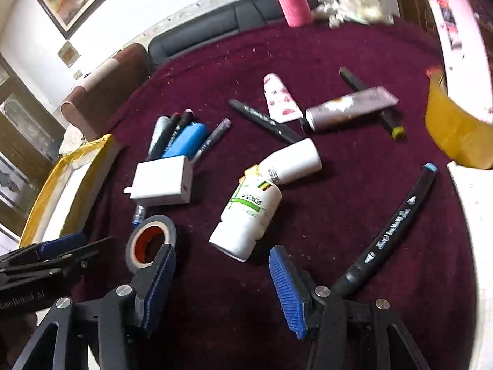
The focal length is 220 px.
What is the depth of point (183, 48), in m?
1.354
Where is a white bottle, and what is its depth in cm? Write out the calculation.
Location: (249, 210)
Edge pixels: (226, 253), (267, 179)
Apparent size = sqrt((267 - 226)^2 + (253 - 179)^2) = 85 px
Physical size: about 5.9 cm
Distance from the camera = focal length * physical size / apparent size = 220 * 5.9 / 85 = 15.3 cm
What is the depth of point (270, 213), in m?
0.148
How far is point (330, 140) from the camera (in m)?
0.184
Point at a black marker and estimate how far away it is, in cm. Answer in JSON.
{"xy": [259, 118], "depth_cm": 23.4}
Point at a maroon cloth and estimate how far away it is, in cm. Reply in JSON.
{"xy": [222, 358], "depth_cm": 11.8}
